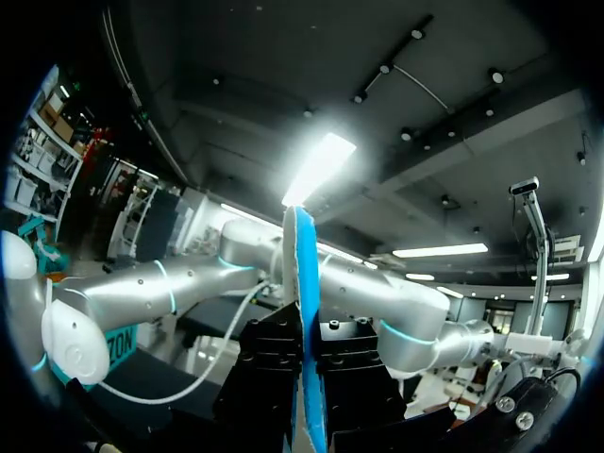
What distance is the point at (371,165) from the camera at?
roughly 2.66 metres
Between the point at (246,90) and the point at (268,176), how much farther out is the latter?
roughly 1.87 metres
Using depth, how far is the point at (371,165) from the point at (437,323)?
roughly 2.70 metres
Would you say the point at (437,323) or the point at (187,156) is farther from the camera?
the point at (187,156)
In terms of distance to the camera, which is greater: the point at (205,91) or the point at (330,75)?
the point at (205,91)
